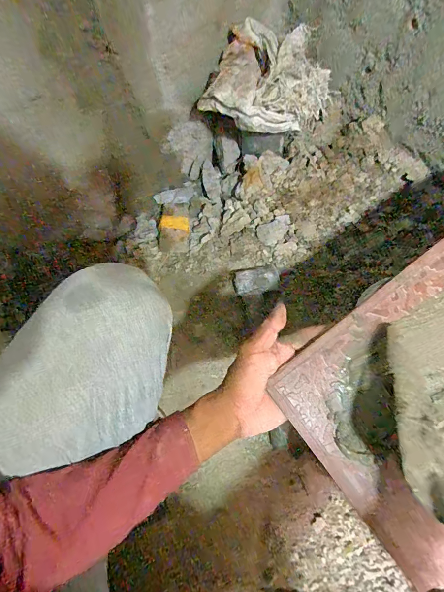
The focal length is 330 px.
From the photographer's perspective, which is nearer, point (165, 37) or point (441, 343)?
point (441, 343)

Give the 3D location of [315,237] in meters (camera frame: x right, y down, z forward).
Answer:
(0.182, -0.113, 0.638)

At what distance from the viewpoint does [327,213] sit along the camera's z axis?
2.149 feet

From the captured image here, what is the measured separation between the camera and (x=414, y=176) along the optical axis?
0.63m

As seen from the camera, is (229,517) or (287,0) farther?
(287,0)

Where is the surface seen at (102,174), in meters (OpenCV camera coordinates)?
(-0.242, -0.245, 0.665)

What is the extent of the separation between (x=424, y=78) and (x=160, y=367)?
60.6 cm

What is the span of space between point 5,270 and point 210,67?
0.55 metres

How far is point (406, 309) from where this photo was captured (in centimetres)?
38.1

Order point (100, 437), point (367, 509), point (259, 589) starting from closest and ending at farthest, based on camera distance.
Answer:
1. point (100, 437)
2. point (367, 509)
3. point (259, 589)

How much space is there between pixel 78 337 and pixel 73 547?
17.8 centimetres

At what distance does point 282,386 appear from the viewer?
0.36m

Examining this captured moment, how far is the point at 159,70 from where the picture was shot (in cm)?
57.3

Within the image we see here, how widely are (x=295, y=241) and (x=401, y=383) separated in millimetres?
375

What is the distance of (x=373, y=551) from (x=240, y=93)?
30.40 inches

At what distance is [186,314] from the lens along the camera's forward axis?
63.4cm

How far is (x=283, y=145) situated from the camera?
0.68 metres

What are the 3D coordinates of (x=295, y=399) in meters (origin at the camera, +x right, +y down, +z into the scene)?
(0.081, 0.114, 0.363)

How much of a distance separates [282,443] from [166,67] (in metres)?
0.67

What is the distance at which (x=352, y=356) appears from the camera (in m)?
0.37

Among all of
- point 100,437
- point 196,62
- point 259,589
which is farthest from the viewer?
point 196,62

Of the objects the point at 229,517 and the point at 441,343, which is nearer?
the point at 441,343

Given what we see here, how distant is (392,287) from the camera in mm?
383
